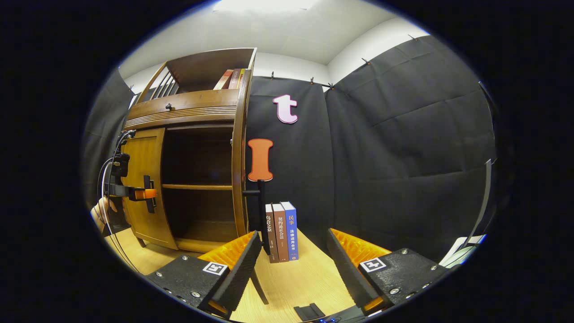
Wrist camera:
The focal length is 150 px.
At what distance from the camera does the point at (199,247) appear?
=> approximately 41.2cm
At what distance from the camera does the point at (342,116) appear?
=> approximately 104.1cm
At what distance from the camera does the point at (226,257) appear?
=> approximately 8.3cm
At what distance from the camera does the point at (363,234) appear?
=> approximately 71.6cm
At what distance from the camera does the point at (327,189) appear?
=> approximately 102.5cm
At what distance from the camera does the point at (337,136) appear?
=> approximately 108.4cm
